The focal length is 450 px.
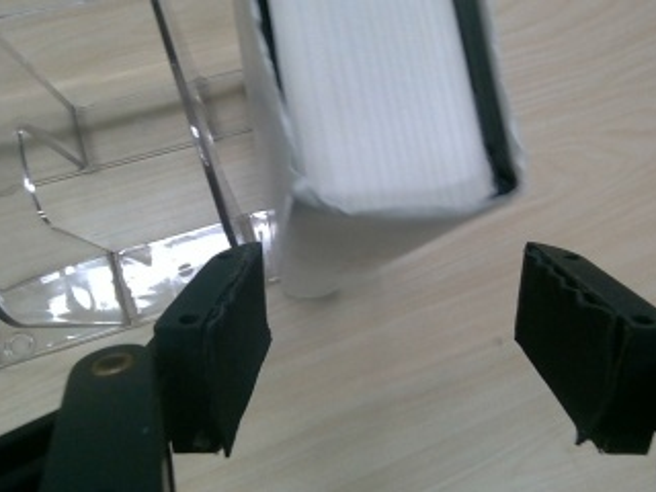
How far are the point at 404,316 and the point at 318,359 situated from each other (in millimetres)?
61

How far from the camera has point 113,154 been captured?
0.945ft

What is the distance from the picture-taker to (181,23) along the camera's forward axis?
30.4 centimetres

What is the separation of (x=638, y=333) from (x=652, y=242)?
0.308 metres

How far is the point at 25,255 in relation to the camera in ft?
0.898

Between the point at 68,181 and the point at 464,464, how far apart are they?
0.304 metres

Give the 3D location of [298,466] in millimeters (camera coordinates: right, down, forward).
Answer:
(-17, 133, 268)

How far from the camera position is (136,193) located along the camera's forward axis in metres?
0.285

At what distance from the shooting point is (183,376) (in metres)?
0.071

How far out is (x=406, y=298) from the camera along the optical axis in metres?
0.287

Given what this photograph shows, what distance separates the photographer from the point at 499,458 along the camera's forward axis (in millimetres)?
278

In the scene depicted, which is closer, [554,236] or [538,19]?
[554,236]

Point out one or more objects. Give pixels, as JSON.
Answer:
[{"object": "clear rack", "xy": [68, 193]}, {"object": "book", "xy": [380, 101]}]

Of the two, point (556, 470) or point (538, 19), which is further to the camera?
point (538, 19)

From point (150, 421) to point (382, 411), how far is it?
0.791 feet

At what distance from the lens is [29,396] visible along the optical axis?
262 millimetres

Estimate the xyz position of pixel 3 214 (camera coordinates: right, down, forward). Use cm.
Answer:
(-19.6, -1.9, 27.6)
